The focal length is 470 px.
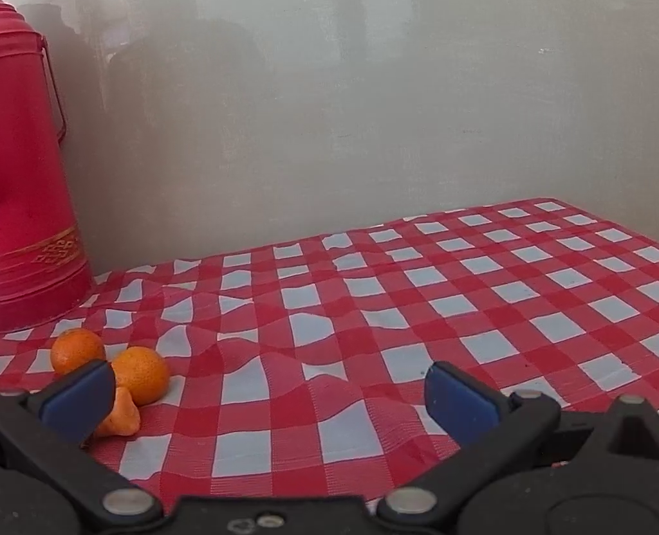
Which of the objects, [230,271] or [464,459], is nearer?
[464,459]

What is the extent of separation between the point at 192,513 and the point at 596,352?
29.0cm

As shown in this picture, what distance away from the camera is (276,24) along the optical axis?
0.494m

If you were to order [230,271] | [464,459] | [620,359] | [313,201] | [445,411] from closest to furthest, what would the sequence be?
[464,459], [445,411], [620,359], [230,271], [313,201]

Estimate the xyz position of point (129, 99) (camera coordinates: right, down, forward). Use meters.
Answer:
(-0.224, -0.191, 0.489)

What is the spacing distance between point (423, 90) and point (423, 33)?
72 mm

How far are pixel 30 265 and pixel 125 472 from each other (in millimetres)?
268

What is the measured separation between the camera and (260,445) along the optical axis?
0.240 metres

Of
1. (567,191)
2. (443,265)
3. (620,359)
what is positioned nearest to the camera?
(620,359)

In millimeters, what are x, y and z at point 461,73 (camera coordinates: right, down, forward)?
(169, -238, 550)

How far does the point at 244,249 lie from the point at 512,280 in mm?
316

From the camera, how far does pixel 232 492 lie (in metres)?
0.208

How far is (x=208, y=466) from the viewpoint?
0.225 meters

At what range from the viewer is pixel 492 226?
520mm

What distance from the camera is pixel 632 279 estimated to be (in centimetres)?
35.0

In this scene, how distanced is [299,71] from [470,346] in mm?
368

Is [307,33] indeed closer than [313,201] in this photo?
Yes

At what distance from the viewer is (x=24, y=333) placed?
383mm

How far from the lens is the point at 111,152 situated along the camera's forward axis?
50.3 centimetres

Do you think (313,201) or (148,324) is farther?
(313,201)

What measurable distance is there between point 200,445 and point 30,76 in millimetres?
369

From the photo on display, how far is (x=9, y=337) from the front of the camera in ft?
1.229

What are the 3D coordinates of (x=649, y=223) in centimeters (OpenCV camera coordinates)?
(54.8, -6.8, 68.1)
